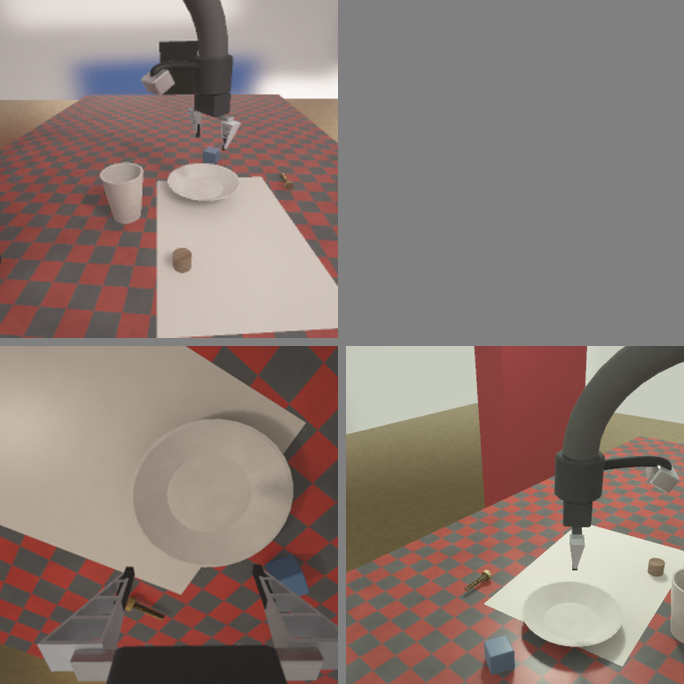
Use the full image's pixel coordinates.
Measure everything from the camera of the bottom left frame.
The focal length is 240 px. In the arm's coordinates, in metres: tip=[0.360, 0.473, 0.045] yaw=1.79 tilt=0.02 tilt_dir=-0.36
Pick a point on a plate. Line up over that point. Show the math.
Plate: at (211, 493)
Where the gripper would land: (192, 496)
Gap right in the image ≈ 0.018 m
Gap up in the image ≈ 0.004 m
Image right, in the arm's axes = (cos(yaw), sin(yaw)) = (cos(1.79), sin(1.79)) = (-0.217, 0.976)
Image up, in the arm's axes = (-sin(yaw), cos(yaw)) = (-0.976, -0.217)
Move = gap right × image right + gap up × image up = 0.018 × (-0.217, 0.976) + 0.004 × (-0.976, -0.217) = (-0.008, 0.017) m
New position = tip + move = (0.360, 0.473) + (-0.008, 0.017) = (0.352, 0.490) m
Distance to move = √((-0.008)² + 0.017²) = 0.019 m
Lined up already (within 0.02 m)? 0.019 < 0.02, so yes
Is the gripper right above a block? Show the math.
Block: at (289, 575)
Where the gripper would land: (192, 496)
Gap right in the image ≈ 0.103 m
Gap up in the image ≈ -0.083 m
Image right, in the arm's axes = (cos(yaw), sin(yaw)) = (cos(1.79), sin(1.79)) = (-0.217, 0.976)
Image up, in the arm's axes = (-sin(yaw), cos(yaw)) = (-0.976, -0.217)
Move = gap right × image right + gap up × image up = 0.103 × (-0.217, 0.976) + (-0.083) × (-0.976, -0.217) = (0.059, 0.119) m
New position = tip + move = (0.360, 0.473) + (0.059, 0.119) = (0.419, 0.592) m
Distance to move = √(0.059² + 0.119²) = 0.133 m
Lined up (within 0.02 m)? 0.133 ≥ 0.02, so no
